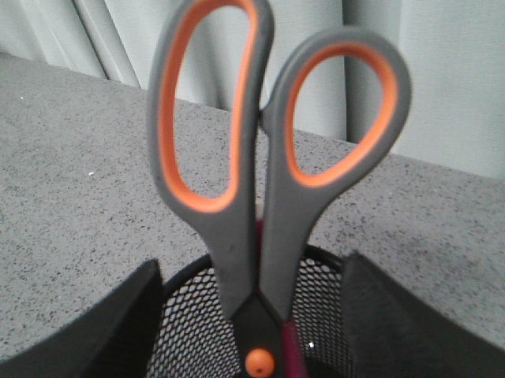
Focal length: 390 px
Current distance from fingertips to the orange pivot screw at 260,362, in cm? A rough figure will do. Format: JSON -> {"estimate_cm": 3}
